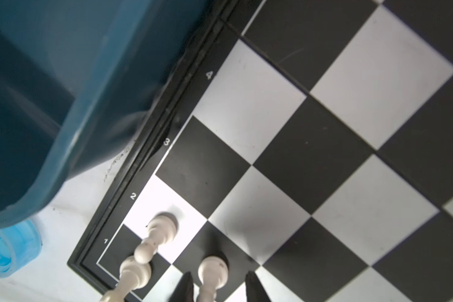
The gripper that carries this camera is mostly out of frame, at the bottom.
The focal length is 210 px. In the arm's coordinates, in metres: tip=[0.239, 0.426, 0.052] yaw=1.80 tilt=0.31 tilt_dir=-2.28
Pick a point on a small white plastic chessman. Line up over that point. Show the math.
Small white plastic chessman: at (213, 272)
Spot straight below the gripper: (217, 272)
Error right in the image ≈ -0.003 m
Error up in the image ≈ -0.002 m
Image right, in the arm's axes = (cos(yaw), sin(yaw)) = (cos(1.80), sin(1.80)) = (-0.227, 0.974)
Image up, in the arm's axes = (-sin(yaw), cos(yaw)) = (-0.974, -0.227)
Move = error right × image right + error up × image up = -0.003 × (-0.227, 0.974) + (-0.002) × (-0.974, -0.227) = (0.003, -0.002) m
Goal = tip + move = (0.239, 0.426) + (0.003, -0.002) = (0.242, 0.424) m
Distance to move = √(0.003² + (-0.002)²) = 0.004 m
Already lined up (within 0.02 m)? 0.004 < 0.02, so yes
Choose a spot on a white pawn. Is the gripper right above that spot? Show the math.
White pawn: at (162, 230)
Spot straight below the gripper: (217, 272)
Error right in the image ≈ -0.030 m
Error up in the image ≈ 0.017 m
Image right, in the arm's axes = (cos(yaw), sin(yaw)) = (cos(1.80), sin(1.80)) = (-0.227, 0.974)
Image up, in the arm's axes = (-sin(yaw), cos(yaw)) = (-0.974, -0.227)
Move = error right × image right + error up × image up = -0.030 × (-0.227, 0.974) + 0.017 × (-0.974, -0.227) = (-0.010, -0.033) m
Goal = tip + move = (0.239, 0.426) + (-0.010, -0.033) = (0.229, 0.393) m
Distance to move = √((-0.010)² + (-0.033)²) = 0.034 m
Lined up (within 0.02 m)? 0.034 ≥ 0.02, so no
